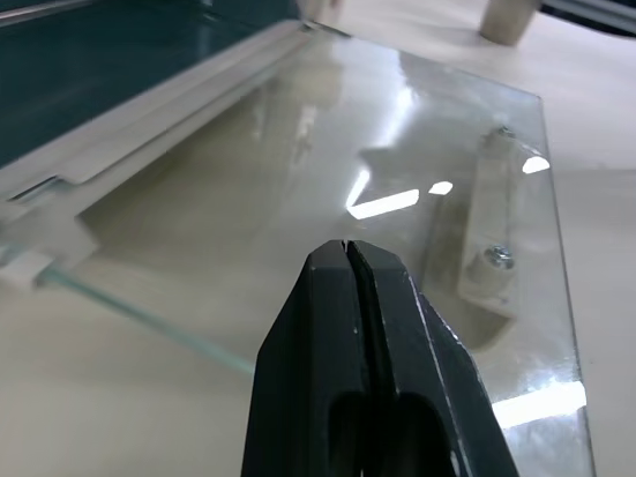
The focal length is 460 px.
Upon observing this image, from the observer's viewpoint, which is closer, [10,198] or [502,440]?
[502,440]

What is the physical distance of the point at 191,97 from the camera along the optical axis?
18.3cm

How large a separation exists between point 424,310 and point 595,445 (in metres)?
0.127

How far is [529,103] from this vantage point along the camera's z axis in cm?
36.9

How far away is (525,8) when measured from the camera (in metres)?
0.473

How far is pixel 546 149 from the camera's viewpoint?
308 mm

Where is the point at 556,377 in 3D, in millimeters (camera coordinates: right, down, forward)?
(88, 51, 169)

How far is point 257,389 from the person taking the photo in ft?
0.209

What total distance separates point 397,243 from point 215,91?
109 mm

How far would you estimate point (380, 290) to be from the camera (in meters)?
0.071

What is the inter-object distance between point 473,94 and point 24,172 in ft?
1.052

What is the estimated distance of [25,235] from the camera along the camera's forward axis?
5.00 inches

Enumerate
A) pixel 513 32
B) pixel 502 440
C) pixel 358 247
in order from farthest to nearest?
pixel 513 32, pixel 358 247, pixel 502 440

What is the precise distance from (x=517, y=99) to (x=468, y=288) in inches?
9.75

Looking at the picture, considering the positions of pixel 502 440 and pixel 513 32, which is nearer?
pixel 502 440

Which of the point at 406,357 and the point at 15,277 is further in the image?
the point at 15,277

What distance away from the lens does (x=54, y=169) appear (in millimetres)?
142

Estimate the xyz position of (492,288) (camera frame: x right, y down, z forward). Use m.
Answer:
(0.070, 0.020, 0.184)

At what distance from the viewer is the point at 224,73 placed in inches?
8.20

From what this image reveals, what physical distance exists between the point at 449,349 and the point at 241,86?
177 mm

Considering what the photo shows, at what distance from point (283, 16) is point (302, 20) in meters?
0.015

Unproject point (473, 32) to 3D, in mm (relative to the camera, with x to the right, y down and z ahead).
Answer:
(172, -228, 495)

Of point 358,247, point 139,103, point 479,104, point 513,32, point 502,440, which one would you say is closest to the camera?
point 502,440
